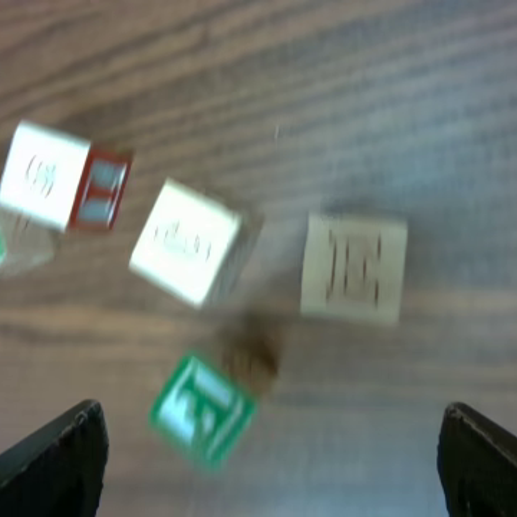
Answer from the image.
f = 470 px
For the pale wooden block at (355, 244), give the up-or-down offset from the gripper's boresight in the wrist image. [mm] up: 16
how much to nudge the hand left or right for the pale wooden block at (355, 244)
[mm] right: 25
Which direction and how far sideways to align the fingertips with the green-faced block at (203, 411)? [mm] left: 22
How far from the camera would you say the green-faced block at (203, 411) is? [mm] Number only. 152
What's the remaining forward stroke to the pale wooden block at (355, 244)? [mm] Number only. 57
